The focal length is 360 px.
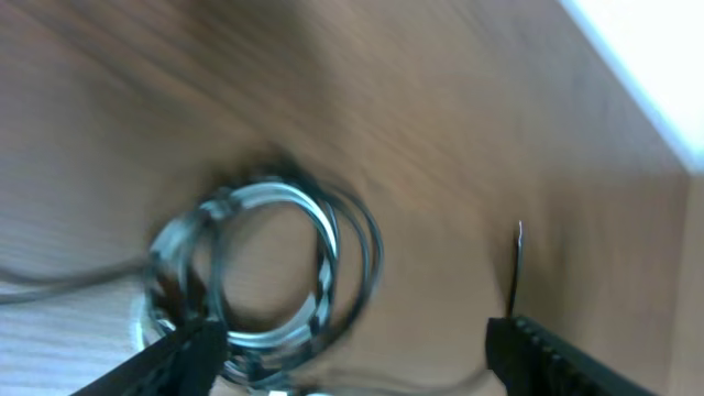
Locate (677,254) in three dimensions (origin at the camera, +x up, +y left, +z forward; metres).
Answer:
(-0.116, -0.686, 0.753)

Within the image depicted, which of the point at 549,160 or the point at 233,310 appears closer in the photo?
the point at 233,310

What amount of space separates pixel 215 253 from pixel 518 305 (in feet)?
1.16

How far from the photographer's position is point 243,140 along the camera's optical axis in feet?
0.77

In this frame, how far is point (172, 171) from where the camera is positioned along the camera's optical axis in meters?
0.21

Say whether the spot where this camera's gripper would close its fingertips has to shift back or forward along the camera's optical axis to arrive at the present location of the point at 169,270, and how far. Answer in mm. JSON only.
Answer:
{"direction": "forward", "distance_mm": 115}

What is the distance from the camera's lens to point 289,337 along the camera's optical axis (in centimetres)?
25.5

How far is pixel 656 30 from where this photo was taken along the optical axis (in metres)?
0.55

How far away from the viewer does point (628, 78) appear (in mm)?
586

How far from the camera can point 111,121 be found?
0.19 m

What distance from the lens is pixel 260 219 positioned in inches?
9.49

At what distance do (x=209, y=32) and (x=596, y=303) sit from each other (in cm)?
61.4

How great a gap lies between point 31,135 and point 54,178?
0.074 ft

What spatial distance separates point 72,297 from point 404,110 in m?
0.26

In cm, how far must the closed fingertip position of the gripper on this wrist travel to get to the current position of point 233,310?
16.3

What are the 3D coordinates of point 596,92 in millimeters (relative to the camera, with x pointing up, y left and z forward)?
(158, -356, 521)

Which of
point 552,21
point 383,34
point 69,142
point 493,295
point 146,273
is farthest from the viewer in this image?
point 552,21

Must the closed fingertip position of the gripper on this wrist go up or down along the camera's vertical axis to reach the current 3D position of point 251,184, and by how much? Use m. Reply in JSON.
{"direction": "up", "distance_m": 0.044}

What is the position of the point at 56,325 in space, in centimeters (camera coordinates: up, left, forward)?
(-6.4, 15.4, 18.2)

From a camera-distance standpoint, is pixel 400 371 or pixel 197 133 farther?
pixel 400 371

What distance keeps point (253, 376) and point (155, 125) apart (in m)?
0.17

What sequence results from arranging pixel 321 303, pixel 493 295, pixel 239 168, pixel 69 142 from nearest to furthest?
pixel 69 142 < pixel 239 168 < pixel 321 303 < pixel 493 295

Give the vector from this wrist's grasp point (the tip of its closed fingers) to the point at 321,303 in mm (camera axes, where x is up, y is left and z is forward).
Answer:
(-44, 24, 174)

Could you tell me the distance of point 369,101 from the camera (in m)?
0.29

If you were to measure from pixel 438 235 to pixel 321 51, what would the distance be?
193 millimetres

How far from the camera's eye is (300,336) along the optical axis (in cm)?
26.0

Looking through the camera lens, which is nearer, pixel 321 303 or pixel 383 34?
pixel 321 303
